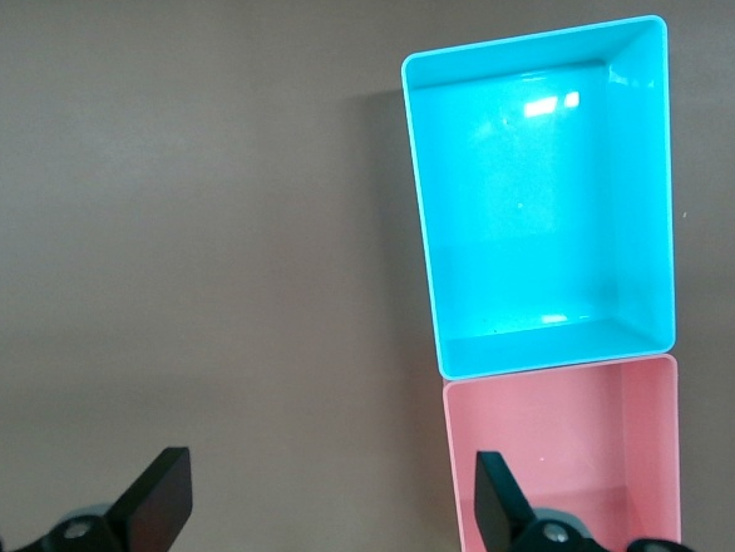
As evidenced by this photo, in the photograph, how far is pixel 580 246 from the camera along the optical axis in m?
0.557

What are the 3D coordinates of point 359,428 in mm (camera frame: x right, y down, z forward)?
(-10, 188, 593)

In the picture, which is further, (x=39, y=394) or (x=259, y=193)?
(x=39, y=394)

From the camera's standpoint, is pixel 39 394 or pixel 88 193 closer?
pixel 88 193

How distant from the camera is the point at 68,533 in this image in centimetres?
10.3

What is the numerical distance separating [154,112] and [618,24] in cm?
47.3

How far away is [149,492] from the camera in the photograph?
0.122 meters

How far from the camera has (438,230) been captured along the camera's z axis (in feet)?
1.837

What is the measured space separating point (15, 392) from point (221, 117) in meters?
0.430

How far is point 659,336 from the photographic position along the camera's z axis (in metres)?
0.482

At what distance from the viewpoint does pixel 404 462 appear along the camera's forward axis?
59.8cm

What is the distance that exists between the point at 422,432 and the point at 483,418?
0.252ft

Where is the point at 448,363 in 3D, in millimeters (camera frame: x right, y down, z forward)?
(86, 92, 511)

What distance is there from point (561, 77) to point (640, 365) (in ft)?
1.062

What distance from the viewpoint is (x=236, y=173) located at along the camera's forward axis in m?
0.551

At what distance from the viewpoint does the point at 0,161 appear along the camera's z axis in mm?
556

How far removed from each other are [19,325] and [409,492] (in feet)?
1.717

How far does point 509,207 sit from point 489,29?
0.190m

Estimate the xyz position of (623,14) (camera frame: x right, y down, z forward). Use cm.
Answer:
(27.0, -27.5, 50.9)

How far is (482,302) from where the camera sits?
1.886 ft
